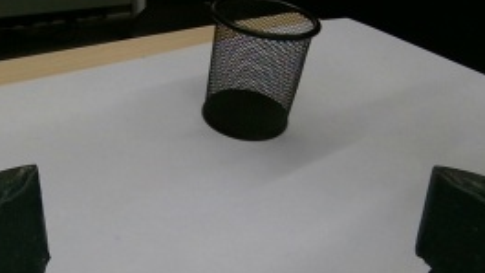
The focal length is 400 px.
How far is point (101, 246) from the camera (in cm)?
25.3
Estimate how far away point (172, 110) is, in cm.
38.3
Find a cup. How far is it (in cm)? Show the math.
Pixel: (268, 87)
Edges: (210, 64), (301, 73)
Size in pixels = sqrt((301 - 210)^2 + (73 - 64)^2) = 91 px
Actual size: about 7.6 cm
Distance from the camera = focal length * actual size / size in pixels = 400 * 7.6 / 91 = 33.4 cm
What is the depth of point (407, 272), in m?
0.263
